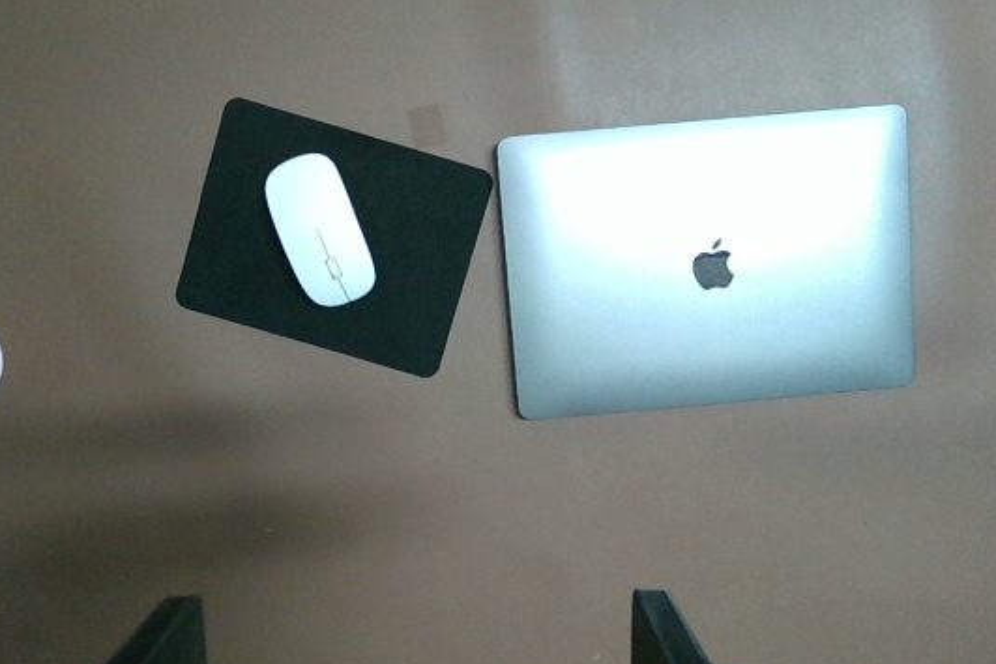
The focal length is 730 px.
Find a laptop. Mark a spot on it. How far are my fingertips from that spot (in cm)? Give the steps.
Where the fingertips would meet: pixel (422, 609), depth ≈ 16.4 cm
Laptop: pixel (697, 262), depth ≈ 53.9 cm
Ahead = object depth − fingertip depth = 53.9 − 16.4 = 37.5 cm
Right of the fingertips ≈ 18.1 cm
Down from the fingertips ≈ -11.6 cm
Straight-line distance = √(ahead² + right² + down²) = √(37.5² + 18.1² + (-11.6)²) = 43.2 cm
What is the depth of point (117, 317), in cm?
54.5
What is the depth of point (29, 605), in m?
0.566
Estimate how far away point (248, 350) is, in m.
0.548
